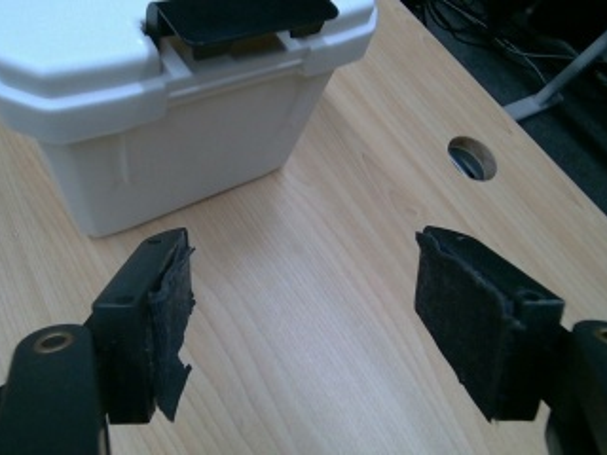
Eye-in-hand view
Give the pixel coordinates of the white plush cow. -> not in the image
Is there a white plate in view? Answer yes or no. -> no
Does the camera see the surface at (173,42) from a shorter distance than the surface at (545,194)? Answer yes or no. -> yes
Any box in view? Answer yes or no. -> yes
